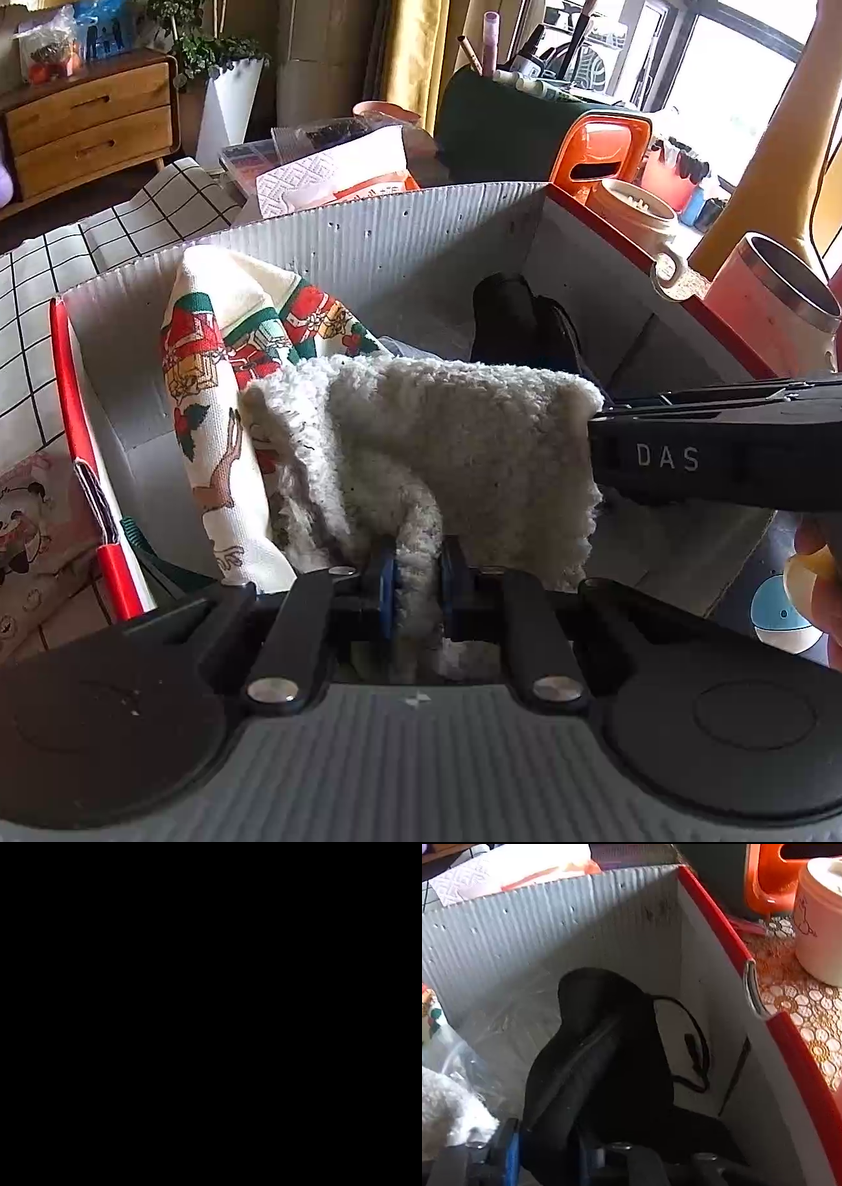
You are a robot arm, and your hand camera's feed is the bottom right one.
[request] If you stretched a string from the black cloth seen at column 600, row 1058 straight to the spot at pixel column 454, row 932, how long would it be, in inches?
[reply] About 4.8 inches, straight-line.
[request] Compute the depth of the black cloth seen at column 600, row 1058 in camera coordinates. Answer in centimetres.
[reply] About 15.2 centimetres.
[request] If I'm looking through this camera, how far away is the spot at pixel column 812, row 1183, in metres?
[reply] Looks like 0.114 metres.
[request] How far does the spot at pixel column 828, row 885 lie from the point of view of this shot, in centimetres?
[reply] It's 24.6 centimetres away.
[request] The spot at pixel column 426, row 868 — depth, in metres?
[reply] The spot at pixel column 426, row 868 sits about 1.437 metres away.
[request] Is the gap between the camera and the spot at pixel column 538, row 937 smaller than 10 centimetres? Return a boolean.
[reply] False
